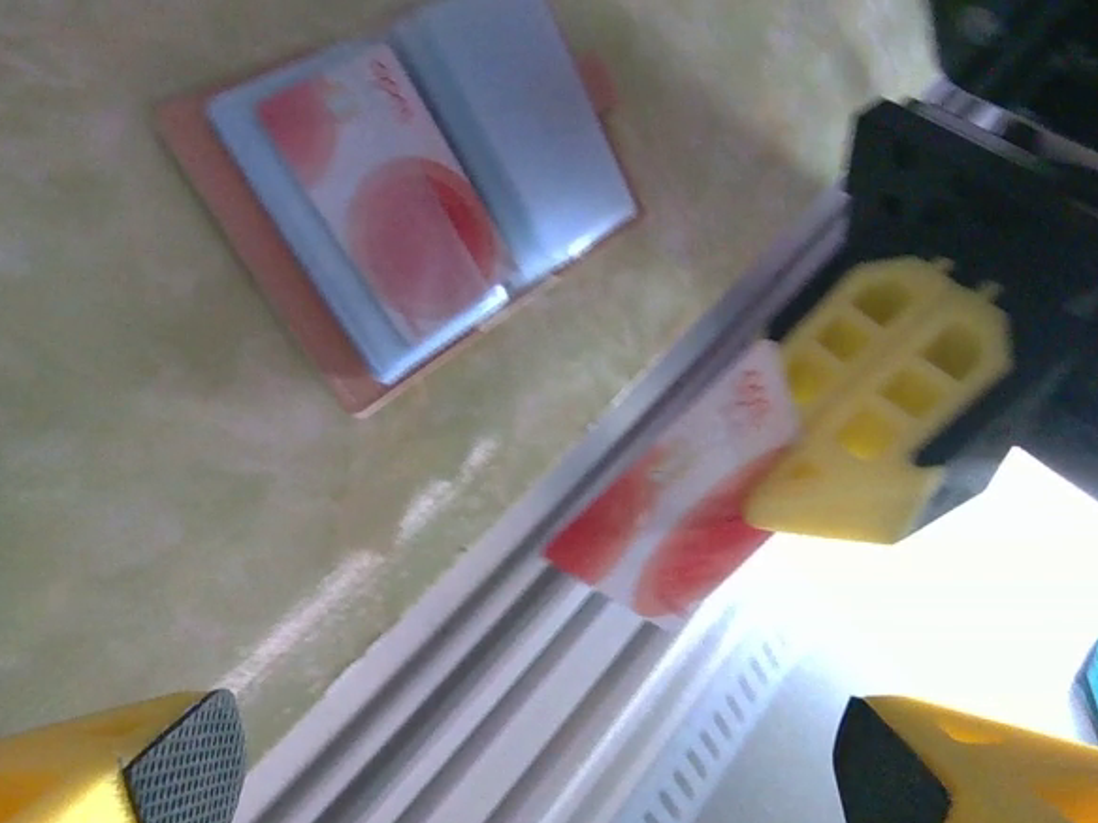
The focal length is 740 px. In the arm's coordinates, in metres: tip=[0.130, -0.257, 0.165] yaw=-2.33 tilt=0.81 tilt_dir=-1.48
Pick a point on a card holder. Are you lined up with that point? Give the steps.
Card holder: at (409, 208)
Spot straight below the gripper: (248, 574)
Error right in the picture ≈ 0.043 m
Error up in the picture ≈ 0.118 m
Picture right, in the arm's axes = (cos(yaw), sin(yaw)) = (cos(-2.33), sin(-2.33)) = (-0.688, -0.725)
Picture up, in the arm's axes = (-sin(yaw), cos(yaw)) = (0.725, -0.688)
Move = error right × picture right + error up × picture up = 0.043 × (-0.688, -0.725) + 0.118 × (0.725, -0.688) = (0.056, -0.112) m
Target = tip + move = (0.130, -0.257) + (0.056, -0.112) = (0.186, -0.369) m
Distance to move = √(0.056² + (-0.112)²) = 0.125 m
Lined up (within 0.02 m)? 0.125 ≥ 0.02, so no
